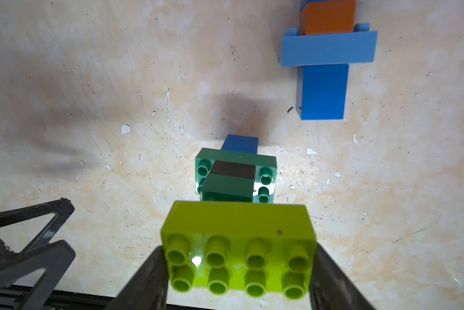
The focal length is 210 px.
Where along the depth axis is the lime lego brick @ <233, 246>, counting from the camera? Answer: 84 millimetres
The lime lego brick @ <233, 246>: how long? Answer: 63 millimetres
